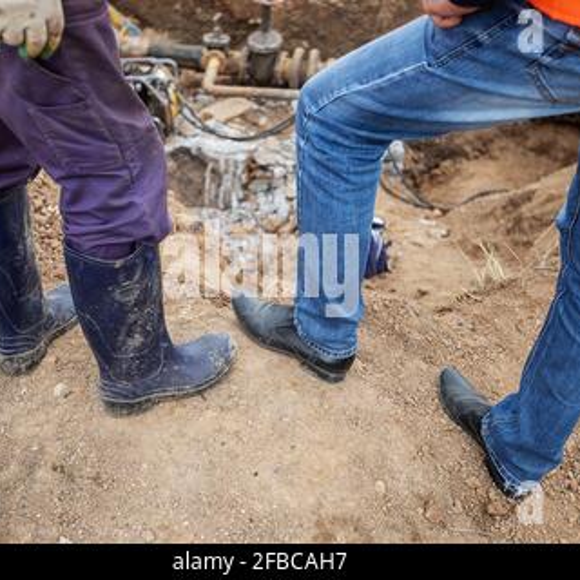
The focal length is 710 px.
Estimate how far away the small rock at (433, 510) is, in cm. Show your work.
Opposite edges: (434, 499), (434, 524)
True span ≈ 7.0 cm
Apparent span = 524 − 499 = 25 px
Depth = focal length × true span ÷ apparent span = 710 × 7.0 ÷ 25 = 198.8 cm
